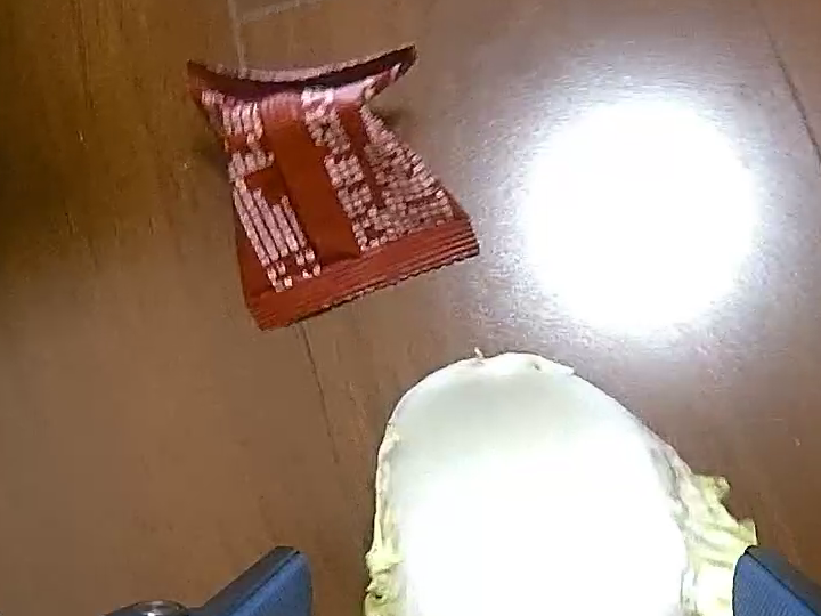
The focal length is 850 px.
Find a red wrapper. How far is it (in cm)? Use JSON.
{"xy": [339, 212], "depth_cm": 20.0}
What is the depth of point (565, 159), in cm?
21.6
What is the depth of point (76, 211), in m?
0.21
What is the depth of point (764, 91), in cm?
22.2
